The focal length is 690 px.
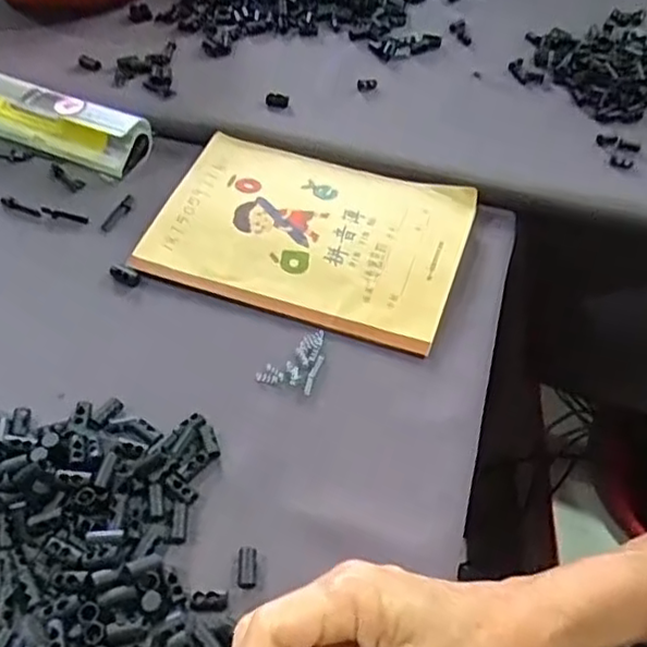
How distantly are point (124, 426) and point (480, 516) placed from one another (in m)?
0.52

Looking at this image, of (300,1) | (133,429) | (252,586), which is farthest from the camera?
(300,1)

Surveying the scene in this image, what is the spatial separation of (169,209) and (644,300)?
37.3 cm

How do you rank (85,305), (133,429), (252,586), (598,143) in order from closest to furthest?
(252,586)
(133,429)
(85,305)
(598,143)

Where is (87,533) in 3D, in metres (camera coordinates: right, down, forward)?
(-0.114, 0.101, 0.332)

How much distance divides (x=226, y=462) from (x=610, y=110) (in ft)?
1.39

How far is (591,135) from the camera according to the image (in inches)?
21.58

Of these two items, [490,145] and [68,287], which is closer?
[68,287]

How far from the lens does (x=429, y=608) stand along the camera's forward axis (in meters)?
0.26

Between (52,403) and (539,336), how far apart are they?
1.474 feet

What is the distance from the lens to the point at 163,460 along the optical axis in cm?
36.4

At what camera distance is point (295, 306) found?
44.3cm

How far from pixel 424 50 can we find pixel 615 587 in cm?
48.7

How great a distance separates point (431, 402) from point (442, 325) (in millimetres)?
58

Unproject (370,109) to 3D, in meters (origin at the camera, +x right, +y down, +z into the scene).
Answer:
(0.039, -0.174, 0.559)

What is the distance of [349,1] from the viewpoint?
662 mm

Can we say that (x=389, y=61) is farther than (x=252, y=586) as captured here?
Yes

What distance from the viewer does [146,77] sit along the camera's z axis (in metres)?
0.57

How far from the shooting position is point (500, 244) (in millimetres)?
487

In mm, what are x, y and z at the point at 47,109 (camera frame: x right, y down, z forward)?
(-210, -163, 523)

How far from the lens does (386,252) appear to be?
1.523 feet

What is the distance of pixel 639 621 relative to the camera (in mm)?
291

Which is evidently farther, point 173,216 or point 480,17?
point 480,17
